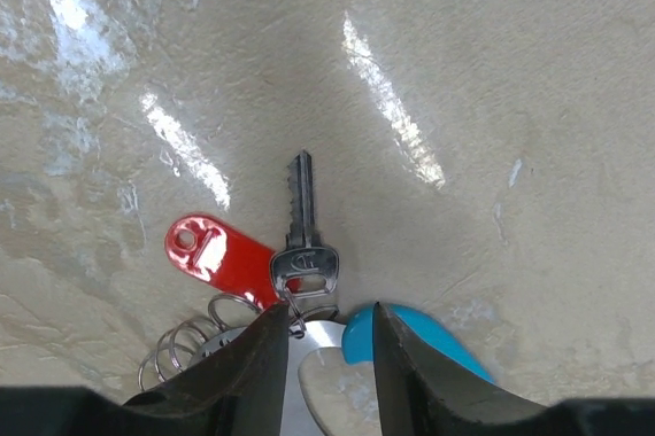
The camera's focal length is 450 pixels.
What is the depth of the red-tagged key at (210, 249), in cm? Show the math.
True size ~ 3.9 cm
Edge pixels: (169, 229), (270, 280)
Size in the image = sqrt((270 - 169)**2 + (280 - 229)**2) = 113 px
Depth = focal length * true size / size in the image = 450 * 3.9 / 113 = 15.5 cm
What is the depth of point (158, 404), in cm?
6.8
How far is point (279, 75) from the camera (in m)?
0.133
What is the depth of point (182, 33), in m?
0.126
